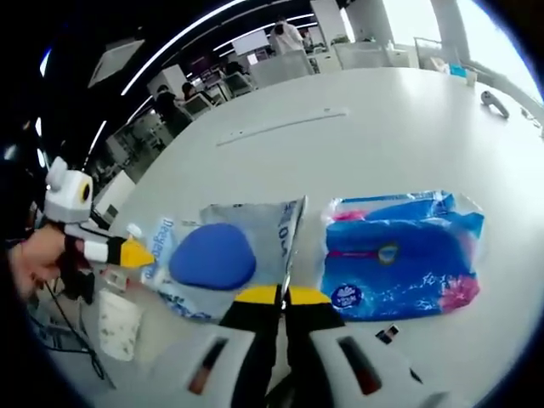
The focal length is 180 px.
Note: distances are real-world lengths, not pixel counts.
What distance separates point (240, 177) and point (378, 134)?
21.8 cm

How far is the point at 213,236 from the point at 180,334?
0.117 metres

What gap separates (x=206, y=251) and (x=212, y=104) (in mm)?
2710

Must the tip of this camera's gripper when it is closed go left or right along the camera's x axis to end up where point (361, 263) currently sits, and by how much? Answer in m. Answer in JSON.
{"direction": "right", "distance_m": 0.046}

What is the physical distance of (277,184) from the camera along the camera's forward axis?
0.722ft

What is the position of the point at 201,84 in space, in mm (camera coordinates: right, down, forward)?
(-1548, -2424, 2685)

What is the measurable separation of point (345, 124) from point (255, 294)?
286mm

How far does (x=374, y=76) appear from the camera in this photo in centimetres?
44.2

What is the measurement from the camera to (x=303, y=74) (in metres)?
1.056

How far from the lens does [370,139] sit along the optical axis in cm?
21.9

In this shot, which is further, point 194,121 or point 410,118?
point 194,121

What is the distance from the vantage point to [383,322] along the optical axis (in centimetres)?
8.9

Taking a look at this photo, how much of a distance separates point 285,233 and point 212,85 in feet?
12.306

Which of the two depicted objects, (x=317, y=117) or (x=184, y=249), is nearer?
(x=184, y=249)

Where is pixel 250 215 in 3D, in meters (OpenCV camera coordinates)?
(-0.030, 0.009, 0.179)

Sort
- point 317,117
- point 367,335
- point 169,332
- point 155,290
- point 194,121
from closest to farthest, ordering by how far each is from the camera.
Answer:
1. point 367,335
2. point 169,332
3. point 155,290
4. point 317,117
5. point 194,121

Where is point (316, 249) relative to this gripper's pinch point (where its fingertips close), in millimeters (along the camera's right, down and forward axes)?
(20, -19, 20)

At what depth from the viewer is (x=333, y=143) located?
0.788 feet

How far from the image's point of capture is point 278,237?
15.3 cm

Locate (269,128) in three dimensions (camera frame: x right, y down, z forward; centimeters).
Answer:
(-2.1, -16.2, 34.7)

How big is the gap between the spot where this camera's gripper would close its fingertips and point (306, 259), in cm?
2.3

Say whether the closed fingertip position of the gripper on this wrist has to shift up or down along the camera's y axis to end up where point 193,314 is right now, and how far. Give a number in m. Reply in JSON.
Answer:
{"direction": "down", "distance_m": 0.048}

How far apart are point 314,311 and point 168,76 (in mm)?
6115

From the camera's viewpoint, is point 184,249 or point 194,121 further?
point 194,121

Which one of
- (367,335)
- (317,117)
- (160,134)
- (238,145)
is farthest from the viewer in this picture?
(160,134)

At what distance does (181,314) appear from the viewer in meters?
0.140

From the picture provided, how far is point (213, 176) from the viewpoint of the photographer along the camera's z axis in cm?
29.7
